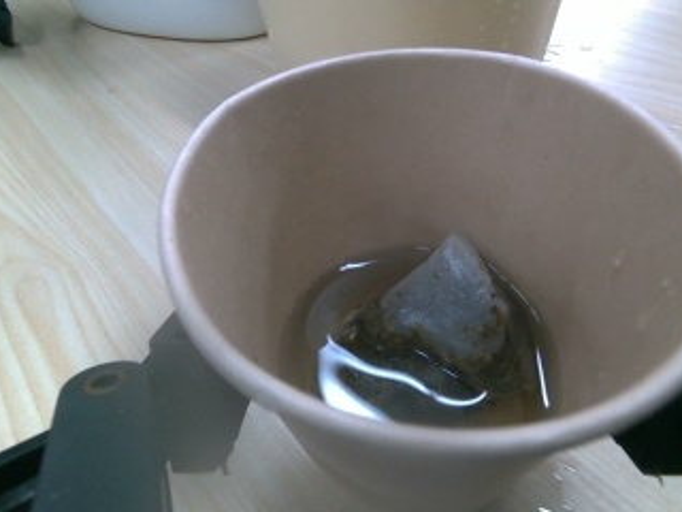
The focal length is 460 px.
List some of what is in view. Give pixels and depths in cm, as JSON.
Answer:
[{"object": "wet tea bag", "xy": [448, 306], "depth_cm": 8.3}]

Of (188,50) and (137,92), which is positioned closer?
(137,92)

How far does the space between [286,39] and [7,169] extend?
13.9 cm

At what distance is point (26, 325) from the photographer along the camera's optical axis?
6.09 inches

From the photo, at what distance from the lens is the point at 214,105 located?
9.49 inches

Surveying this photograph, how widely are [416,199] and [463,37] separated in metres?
0.100

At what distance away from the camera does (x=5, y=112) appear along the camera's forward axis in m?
0.254

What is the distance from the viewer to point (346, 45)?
0.181 m

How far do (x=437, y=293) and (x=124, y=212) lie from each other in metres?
0.149

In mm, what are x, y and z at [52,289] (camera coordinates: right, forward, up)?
(-99, 164, -11)

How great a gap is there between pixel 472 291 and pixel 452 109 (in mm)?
36

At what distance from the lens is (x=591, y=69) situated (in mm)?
241

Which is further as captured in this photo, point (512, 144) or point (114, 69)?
point (114, 69)

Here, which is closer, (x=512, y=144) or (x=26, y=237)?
(x=512, y=144)

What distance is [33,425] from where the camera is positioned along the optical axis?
131 millimetres

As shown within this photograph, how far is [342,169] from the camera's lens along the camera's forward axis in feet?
0.319

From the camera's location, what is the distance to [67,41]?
1.028 ft

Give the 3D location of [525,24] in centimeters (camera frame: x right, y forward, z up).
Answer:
(7.3, 17.8, 9.2)
